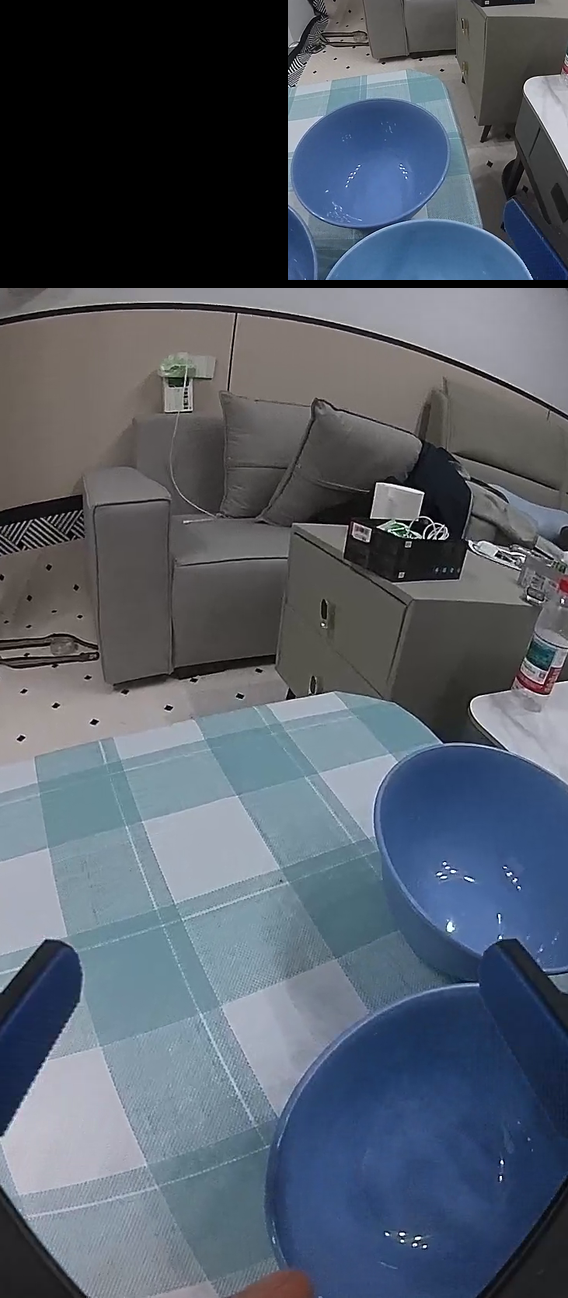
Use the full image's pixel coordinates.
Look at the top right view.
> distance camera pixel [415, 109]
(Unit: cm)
30.9 cm.
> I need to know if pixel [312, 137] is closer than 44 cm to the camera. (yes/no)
Yes.
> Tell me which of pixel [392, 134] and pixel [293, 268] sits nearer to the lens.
Pixel [293, 268].
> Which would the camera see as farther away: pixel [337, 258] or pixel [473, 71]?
Pixel [473, 71].
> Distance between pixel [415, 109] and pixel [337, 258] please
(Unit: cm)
19.7 cm.
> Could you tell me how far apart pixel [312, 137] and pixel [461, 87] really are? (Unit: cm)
96.3 cm.
